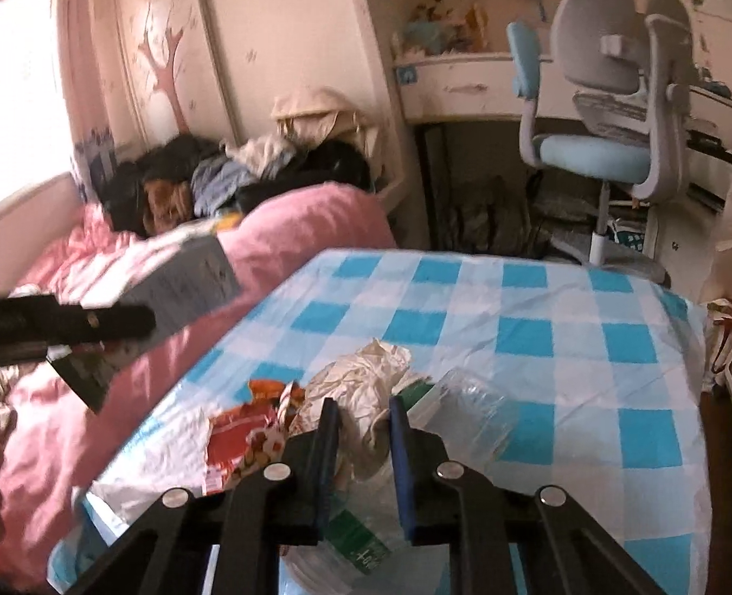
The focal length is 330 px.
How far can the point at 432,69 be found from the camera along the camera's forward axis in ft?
2.696

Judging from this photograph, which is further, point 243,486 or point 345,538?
point 345,538

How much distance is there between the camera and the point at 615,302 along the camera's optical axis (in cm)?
29.1

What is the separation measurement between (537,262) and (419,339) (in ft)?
0.673

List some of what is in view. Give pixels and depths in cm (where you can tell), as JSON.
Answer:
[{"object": "crumpled white tissue", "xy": [364, 376], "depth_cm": 14.6}, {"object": "green label", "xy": [358, 542], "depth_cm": 12.8}, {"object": "carton", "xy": [185, 283], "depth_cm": 16.4}, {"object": "red snack wrapper", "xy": [242, 435]}]

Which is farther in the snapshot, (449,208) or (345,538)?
(449,208)

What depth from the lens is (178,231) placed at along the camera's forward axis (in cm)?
78.6

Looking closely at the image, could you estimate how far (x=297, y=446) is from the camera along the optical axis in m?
0.090

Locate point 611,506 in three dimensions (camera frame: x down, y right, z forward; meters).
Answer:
(0.126, 0.156, 0.135)

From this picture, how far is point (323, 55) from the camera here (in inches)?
34.15

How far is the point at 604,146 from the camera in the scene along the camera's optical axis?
0.488 m

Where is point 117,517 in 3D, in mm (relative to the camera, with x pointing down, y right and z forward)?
(178, -210, 174)

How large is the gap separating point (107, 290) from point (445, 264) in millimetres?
642

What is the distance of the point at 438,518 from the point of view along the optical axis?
62 millimetres

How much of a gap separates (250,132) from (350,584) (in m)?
1.344

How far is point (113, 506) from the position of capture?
182 mm

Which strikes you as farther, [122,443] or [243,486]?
[122,443]

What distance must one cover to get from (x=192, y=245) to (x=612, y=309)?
0.380 m
